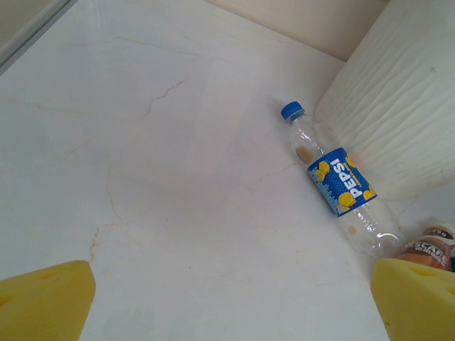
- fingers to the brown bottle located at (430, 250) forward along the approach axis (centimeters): 19.4
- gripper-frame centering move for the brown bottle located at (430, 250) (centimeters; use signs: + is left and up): (-24.4, -16.2)
